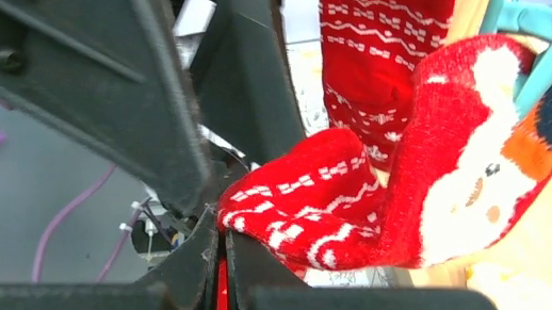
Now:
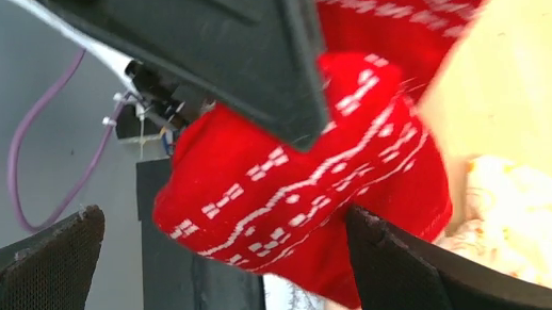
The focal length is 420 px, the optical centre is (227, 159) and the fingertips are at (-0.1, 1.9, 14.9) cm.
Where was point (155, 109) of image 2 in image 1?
[171, 213]
